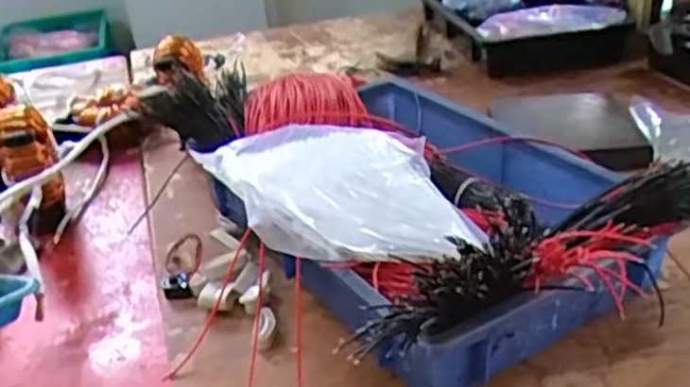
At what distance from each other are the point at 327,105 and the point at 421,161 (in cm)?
13.9

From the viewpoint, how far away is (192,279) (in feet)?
2.27

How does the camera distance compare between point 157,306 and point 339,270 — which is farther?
point 157,306

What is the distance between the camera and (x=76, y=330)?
67.6cm

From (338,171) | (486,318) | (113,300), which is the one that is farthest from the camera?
(113,300)

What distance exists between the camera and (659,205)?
0.57 m

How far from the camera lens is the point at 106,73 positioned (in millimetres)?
1276

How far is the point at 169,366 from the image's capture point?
24.22 inches

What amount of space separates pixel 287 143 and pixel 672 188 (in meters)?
0.33

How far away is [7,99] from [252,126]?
0.34m

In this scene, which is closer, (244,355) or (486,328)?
(486,328)

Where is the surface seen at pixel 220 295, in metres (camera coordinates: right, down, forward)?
(-0.109, 0.090, 0.640)

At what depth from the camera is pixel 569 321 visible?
60.1 centimetres

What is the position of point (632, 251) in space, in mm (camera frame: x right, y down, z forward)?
(205, 41, 522)

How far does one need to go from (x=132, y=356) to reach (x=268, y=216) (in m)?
0.18

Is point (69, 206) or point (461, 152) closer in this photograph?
point (461, 152)

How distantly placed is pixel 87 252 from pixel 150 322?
168 mm

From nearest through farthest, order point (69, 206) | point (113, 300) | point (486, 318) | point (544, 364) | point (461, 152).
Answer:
point (486, 318) → point (544, 364) → point (113, 300) → point (461, 152) → point (69, 206)

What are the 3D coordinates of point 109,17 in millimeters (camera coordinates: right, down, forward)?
(-884, -661, 2748)

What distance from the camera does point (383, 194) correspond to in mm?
647

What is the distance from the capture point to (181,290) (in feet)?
2.27

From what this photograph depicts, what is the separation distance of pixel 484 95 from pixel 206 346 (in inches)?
23.29

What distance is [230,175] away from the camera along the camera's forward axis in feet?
2.13
